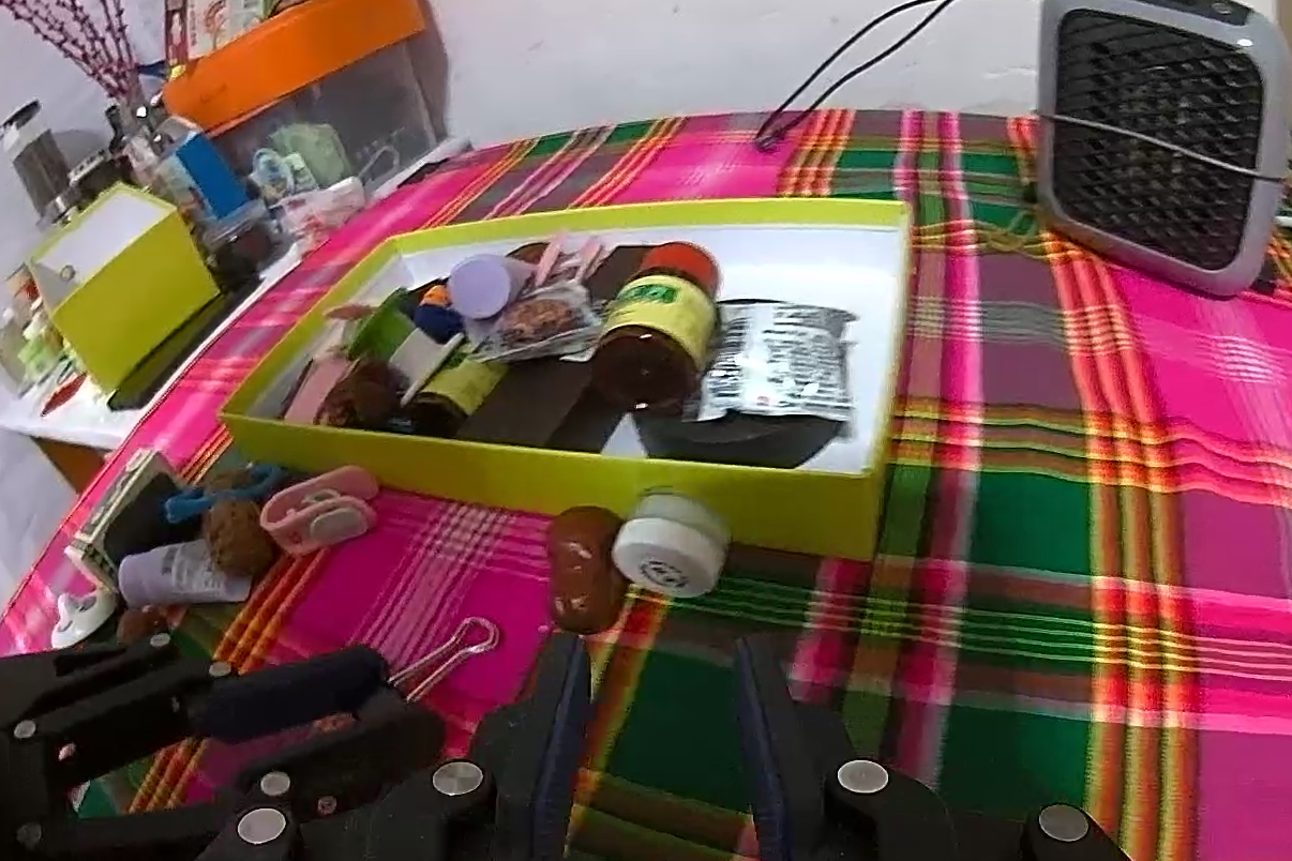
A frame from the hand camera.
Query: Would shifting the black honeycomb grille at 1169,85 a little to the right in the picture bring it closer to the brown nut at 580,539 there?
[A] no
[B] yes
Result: [A] no
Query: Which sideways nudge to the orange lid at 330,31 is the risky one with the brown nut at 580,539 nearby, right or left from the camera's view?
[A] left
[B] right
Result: [B] right
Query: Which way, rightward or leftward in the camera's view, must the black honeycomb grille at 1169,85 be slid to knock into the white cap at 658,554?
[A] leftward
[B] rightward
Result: [A] leftward
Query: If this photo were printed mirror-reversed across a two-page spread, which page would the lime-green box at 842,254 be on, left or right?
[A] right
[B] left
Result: [B] left
